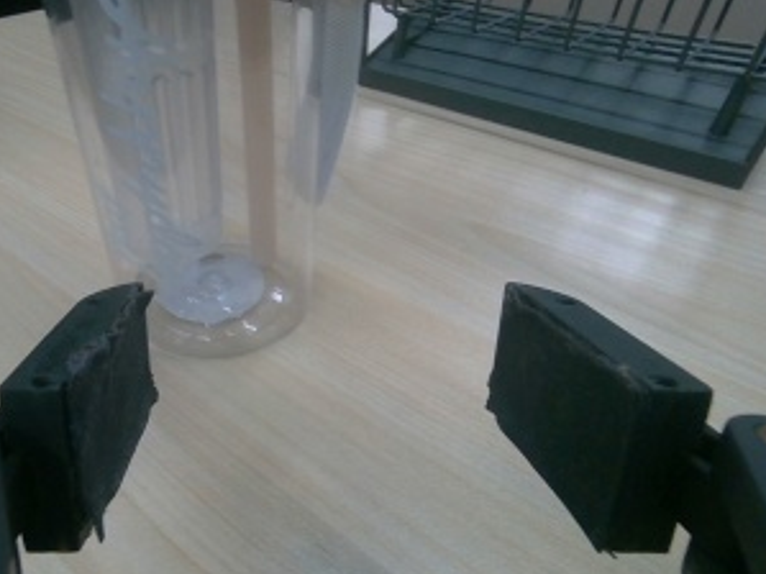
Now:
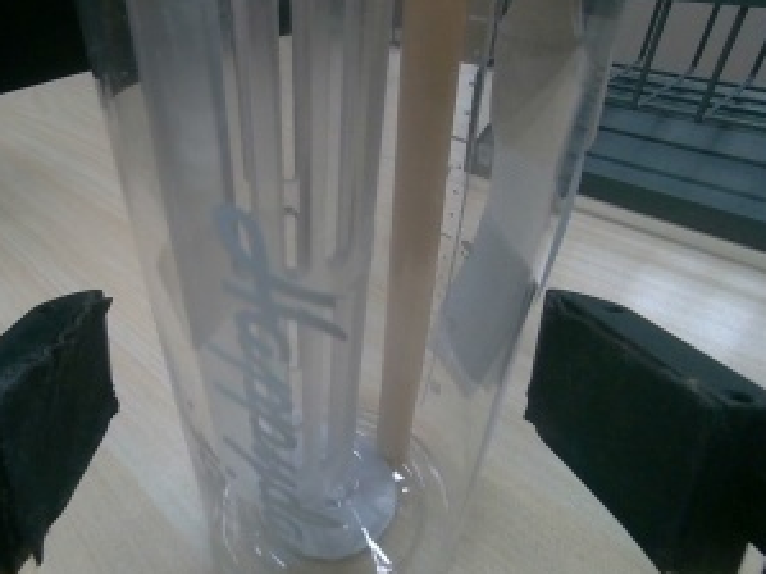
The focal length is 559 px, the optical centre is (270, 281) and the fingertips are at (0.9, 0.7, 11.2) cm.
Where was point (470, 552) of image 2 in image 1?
[315, 316]
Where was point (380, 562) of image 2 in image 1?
[248, 323]
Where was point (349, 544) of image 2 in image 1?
[224, 312]
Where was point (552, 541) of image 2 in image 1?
[376, 310]
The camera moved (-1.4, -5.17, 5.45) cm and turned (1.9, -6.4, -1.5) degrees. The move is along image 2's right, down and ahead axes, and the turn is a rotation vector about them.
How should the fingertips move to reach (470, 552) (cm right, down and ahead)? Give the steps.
Same point in image 1: (315, 316)
Lens distortion: small
With the camera's turn undone = (315, 316) rotated by (-1.9, 6.4, 1.5) degrees = (378, 337)
Parallax in y = 337 - 552 = -215 px
Pixels from centre = 337 - 281 = 56 px
Depth = (focal length * move down - pixels from centre * move ahead) / parallax = (559 * (-5.17) - 56 * 5.45) / (-215) = (-2890.03 - 305.2) / (-215) = -3195.23 / (-215) = 14.9 cm
Right of the camera = (x - centre x) * depth / focal length = (470 - 270) * 14.9 / 559 = 5.3 cm
Down from the camera = (y - centre y) * depth / focal length = (552 - 281) * 14.9 / 559 = 7.2 cm
From the fingertips = (right, down, depth) - fingertips = (5.3, 7.2, 14.9) - (0.9, 0.7, 11.2) = (4.4, 6.5, 3.7) cm
Between the fingers? no
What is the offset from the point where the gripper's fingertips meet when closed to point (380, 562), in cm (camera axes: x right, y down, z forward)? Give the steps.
Same point in image 1: (248, 323)
Lens distortion: small
With the camera's turn undone = (248, 323) rotated by (-1.9, 6.4, 1.5) degrees = (309, 342)
Parallax in y = 342 - 562 = -220 px
Pixels from centre = 342 - 281 = 61 px
Depth = (focal length * move down - pixels from centre * move ahead) / parallax = (559 * (-5.17) - 61 * 5.45) / (-220) = (-2890.03 - 332.45) / (-220) = -3222.48 / (-220) = 14.6 cm
Right of the camera = (x - centre x) * depth / focal length = (380 - 270) * 14.6 / 559 = 2.9 cm
Down from the camera = (y - centre y) * depth / focal length = (562 - 281) * 14.6 / 559 = 7.3 cm
From the fingertips = (right, down, depth) - fingertips = (2.9, 7.3, 14.6) - (0.9, 0.7, 11.2) = (2.0, 6.6, 3.4) cm
Between the fingers? no
